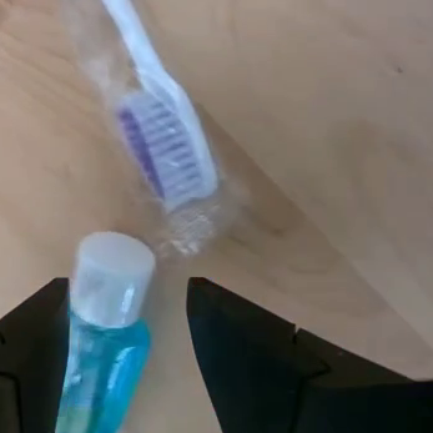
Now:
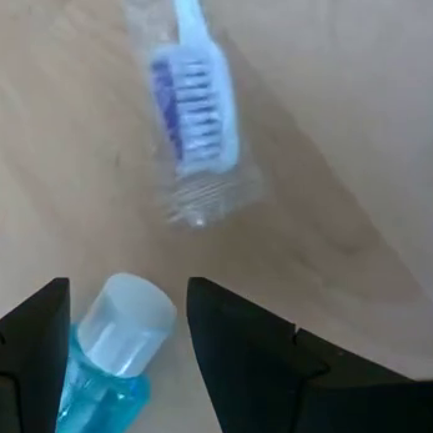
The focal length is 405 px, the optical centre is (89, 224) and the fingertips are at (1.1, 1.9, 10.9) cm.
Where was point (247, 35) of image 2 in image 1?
[168, 51]
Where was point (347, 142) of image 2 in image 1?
[269, 140]
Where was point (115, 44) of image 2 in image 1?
[46, 66]
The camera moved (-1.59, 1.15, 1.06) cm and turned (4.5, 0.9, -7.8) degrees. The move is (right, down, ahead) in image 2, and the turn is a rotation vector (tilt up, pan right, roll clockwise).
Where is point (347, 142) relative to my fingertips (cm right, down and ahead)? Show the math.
Match in image 1: (269, 140)
Lens distortion: small
With the camera's turn undone = (269, 140) rotated by (-4.5, -0.9, 7.8) degrees = (267, 197)
Parallax in x = 267 - 347 = -80 px
Pixels from centre = 267 - 89 = 178 px
Depth = (focal length * move right - pixels from centre * move ahead) / parallax = (405 * (-1.59) - 178 * 1.06) / (-80) = (-643.95 - 188.68) / (-80) = -832.63 / (-80) = 10.4 cm
Right of the camera = (x - centre x) * depth / focal length = (347 - 89) * 10.4 / 405 = 6.6 cm
Down from the camera = (y - centre y) * depth / focal length = (142 - 224) * 10.4 / 405 = -2.1 cm
From the fingertips = (right, down, depth) - fingertips = (6.6, -2.1, 10.4) - (1.1, 1.9, 10.9) = (5.5, -4.0, -0.5) cm
Between the fingers? no
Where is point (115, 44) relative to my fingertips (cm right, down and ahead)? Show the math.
Match in image 1: (46, 66)
Lens distortion: small
With the camera's turn undone = (46, 66) rotated by (-4.5, -0.9, 7.8) degrees = (60, 97)
Parallax in x = 60 - 115 = -55 px
Pixels from centre = 60 - 89 = -29 px
Depth = (focal length * move right - pixels from centre * move ahead) / parallax = (405 * (-1.59) - (-29) * 1.06) / (-55) = (-643.95 - (-30.74)) / (-55) = -613.21 / (-55) = 11.1 cm
Right of the camera = (x - centre x) * depth / focal length = (115 - 89) * 11.1 / 405 = 0.7 cm
Down from the camera = (y - centre y) * depth / focal length = (44 - 224) * 11.1 / 405 = -4.9 cm
From the fingertips = (right, down, depth) - fingertips = (0.7, -4.9, 11.1) - (1.1, 1.9, 10.9) = (-0.4, -6.8, 0.2) cm
Between the fingers? no
